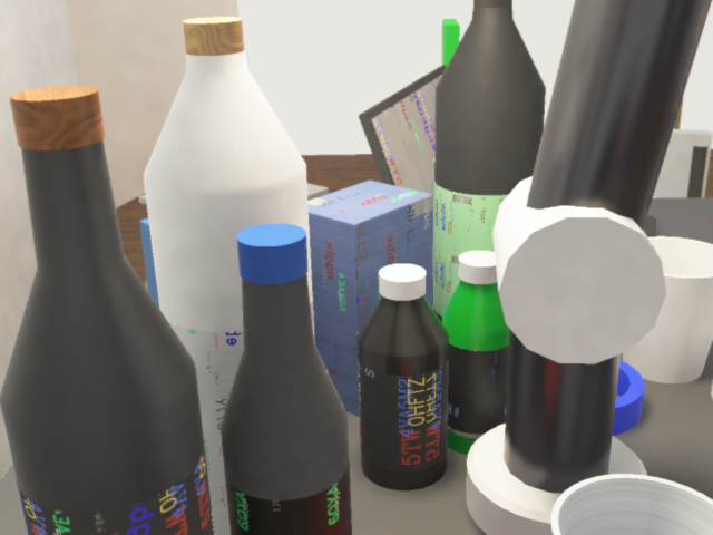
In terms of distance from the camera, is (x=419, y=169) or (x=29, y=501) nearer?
(x=29, y=501)

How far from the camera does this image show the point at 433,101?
98.7 cm

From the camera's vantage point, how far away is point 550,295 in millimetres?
439

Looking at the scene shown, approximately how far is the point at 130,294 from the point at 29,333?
0.128 feet

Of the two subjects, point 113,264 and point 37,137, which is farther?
point 113,264

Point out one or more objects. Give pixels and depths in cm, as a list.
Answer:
- bottle [476, 352]: 56.7 cm

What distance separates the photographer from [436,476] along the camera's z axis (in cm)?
56.9

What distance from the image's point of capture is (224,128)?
0.42 m

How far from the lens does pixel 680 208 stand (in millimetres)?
1105

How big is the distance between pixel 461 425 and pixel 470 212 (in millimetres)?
174

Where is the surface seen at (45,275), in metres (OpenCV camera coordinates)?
(-0.114, 0.003, 0.305)

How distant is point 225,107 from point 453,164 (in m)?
0.28

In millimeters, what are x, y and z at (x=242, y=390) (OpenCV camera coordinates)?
(-51, 55, 371)

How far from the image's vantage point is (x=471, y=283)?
564mm

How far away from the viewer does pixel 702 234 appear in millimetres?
1012

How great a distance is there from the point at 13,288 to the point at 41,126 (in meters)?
0.73

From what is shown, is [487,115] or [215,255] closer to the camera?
[215,255]

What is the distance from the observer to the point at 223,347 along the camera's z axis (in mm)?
447
